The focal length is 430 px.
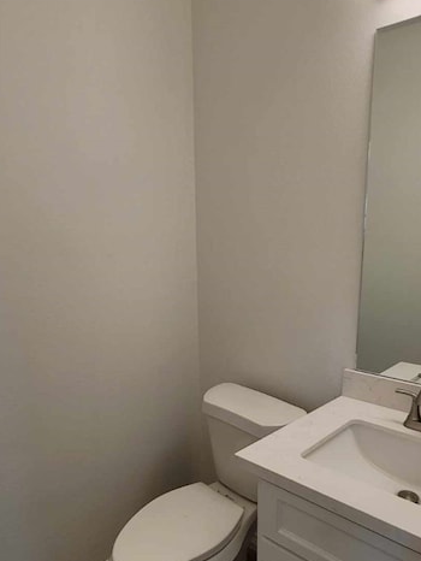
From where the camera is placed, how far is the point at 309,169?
1.47 meters

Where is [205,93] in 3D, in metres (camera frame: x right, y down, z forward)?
(-0.01, -0.71, 1.81)

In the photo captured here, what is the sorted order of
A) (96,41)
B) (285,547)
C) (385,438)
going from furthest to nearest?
1. (96,41)
2. (385,438)
3. (285,547)

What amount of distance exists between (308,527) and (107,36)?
1631 millimetres

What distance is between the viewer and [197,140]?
1858 millimetres

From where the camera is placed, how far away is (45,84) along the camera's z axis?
1.47 m

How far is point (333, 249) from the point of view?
1.42 meters

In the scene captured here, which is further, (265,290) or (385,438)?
(265,290)

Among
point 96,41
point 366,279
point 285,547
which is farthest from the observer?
point 96,41

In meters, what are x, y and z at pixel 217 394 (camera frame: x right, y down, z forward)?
(0.03, 0.45, 1.63)

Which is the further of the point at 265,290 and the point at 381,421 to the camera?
the point at 265,290

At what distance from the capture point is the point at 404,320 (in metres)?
1.28

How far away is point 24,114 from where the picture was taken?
1.43 m

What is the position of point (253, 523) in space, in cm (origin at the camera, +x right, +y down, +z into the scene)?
(16, 89, 144)

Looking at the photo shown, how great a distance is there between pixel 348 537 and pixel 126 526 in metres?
0.84

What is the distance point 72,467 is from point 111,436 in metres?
0.17

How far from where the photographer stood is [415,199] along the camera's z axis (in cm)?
125

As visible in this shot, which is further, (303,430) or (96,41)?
(96,41)

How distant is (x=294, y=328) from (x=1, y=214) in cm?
100

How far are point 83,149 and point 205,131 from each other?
0.51m

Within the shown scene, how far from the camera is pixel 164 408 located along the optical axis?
1830 mm

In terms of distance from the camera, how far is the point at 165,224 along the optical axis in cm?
180

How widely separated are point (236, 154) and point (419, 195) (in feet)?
2.35
